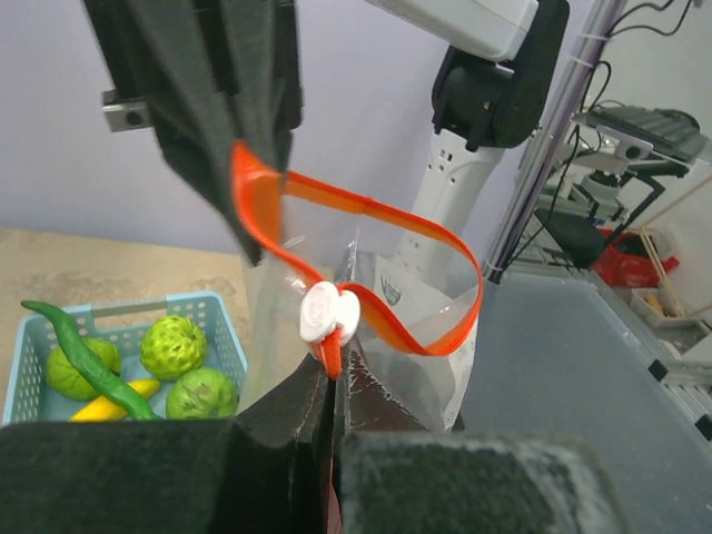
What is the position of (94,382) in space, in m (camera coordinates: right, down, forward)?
(-0.271, 0.113, 0.433)

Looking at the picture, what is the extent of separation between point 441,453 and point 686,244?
322.4 centimetres

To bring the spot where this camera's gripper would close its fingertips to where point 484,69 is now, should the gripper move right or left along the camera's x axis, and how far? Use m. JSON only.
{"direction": "right", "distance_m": 0.119}

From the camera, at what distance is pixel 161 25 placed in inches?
4.81

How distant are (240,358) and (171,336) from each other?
0.088m

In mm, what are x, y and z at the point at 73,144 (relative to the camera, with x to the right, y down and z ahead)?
(-461, -203, 686)

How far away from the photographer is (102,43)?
15.9 centimetres

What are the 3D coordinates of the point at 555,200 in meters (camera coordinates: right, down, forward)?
(0.587, -0.212, 1.302)

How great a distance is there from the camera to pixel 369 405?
8.4cm

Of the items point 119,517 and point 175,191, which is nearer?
point 119,517

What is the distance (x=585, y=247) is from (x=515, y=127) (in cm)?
131.0

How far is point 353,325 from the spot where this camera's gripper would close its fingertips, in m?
0.040

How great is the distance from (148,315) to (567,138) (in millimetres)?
701

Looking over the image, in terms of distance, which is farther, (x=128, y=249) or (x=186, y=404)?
(x=128, y=249)

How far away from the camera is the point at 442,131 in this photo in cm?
43.5

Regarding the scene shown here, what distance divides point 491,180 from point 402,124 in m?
0.206

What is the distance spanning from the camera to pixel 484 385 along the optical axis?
62.8 centimetres

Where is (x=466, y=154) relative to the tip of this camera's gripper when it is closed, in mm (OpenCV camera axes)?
(111, -139, 274)

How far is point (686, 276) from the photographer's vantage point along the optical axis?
258.7 cm

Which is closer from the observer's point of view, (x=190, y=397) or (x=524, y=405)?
(x=190, y=397)

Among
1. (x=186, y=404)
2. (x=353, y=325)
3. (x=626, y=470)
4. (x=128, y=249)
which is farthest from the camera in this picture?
(x=128, y=249)

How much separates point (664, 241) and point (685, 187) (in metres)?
0.355

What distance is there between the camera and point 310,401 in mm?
87

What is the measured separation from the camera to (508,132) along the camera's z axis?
39.9cm

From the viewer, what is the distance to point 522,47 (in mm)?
362

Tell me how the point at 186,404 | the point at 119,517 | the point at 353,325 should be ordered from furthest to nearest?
the point at 186,404
the point at 353,325
the point at 119,517

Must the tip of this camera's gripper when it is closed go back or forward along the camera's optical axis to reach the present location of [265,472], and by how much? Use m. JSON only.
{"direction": "back", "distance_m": 0.104}
